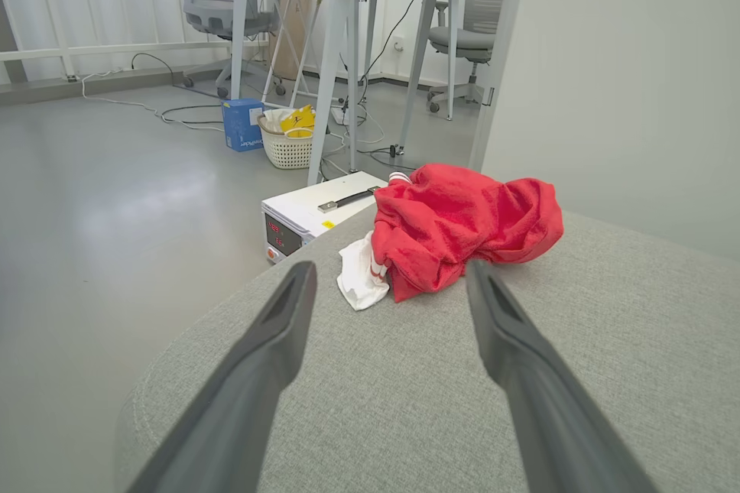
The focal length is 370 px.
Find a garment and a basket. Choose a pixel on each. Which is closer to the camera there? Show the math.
Garment: pixel (461, 222), depth ≈ 33.3 cm
Basket: pixel (289, 142), depth ≈ 145.1 cm
Depths: 33.3 < 145.1
Closer to the camera: garment
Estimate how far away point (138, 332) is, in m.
0.777
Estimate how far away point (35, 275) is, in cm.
91.5
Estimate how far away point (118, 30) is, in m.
2.377
